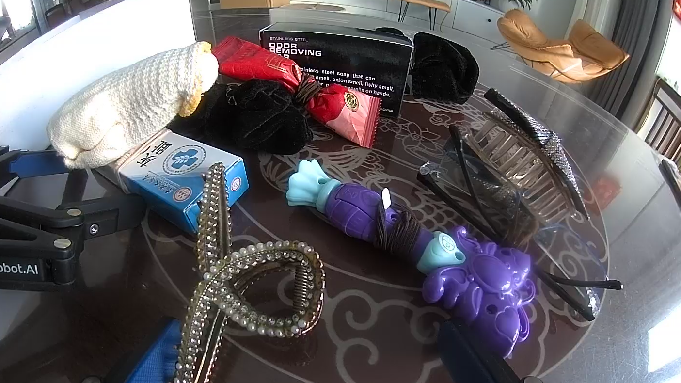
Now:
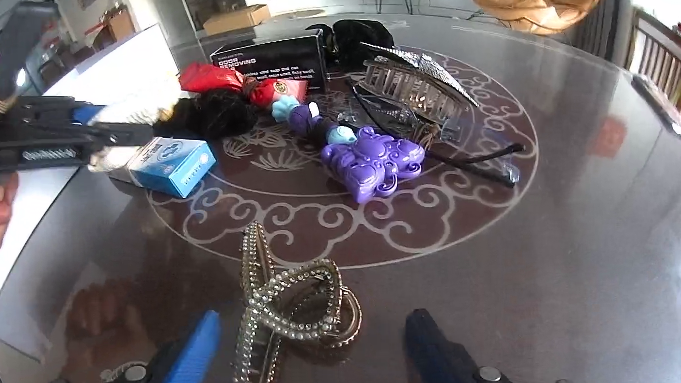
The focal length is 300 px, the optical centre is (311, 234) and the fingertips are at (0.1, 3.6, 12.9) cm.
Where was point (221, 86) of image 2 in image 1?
[271, 78]
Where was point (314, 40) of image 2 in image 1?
[407, 51]
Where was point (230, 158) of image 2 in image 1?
[270, 188]
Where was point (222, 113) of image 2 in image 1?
[270, 119]
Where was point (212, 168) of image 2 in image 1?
[242, 198]
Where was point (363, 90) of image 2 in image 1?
[469, 149]
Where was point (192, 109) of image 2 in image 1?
[222, 101]
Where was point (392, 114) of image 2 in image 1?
[488, 187]
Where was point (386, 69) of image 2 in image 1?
[506, 132]
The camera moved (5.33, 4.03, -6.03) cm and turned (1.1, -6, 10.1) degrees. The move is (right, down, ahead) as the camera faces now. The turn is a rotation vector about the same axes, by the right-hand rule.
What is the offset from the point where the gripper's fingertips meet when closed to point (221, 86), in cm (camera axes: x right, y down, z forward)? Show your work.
Match in image 1: (271, 78)
Lens distortion: too large to triangulate
Depth ≈ 22.1 cm
Right of the camera ≈ -7.6 cm
Down from the camera ≈ -12.5 cm
Offset = (right, down, depth) - fingertips = (-7.6, -12.5, 22.1) - (0.1, 3.6, 12.9) = (-7.7, -16.1, 9.2) cm
Between the fingers? no
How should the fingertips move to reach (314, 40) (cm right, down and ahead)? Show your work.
Match in image 1: (407, 51)
Lens distortion: too large to triangulate
Depth ≈ 21.3 cm
Right of the camera ≈ 0.3 cm
Down from the camera ≈ -16.3 cm
Offset = (right, down, depth) - fingertips = (0.3, -16.3, 21.3) - (0.1, 3.6, 12.9) = (0.2, -19.9, 8.4) cm
Between the fingers? no
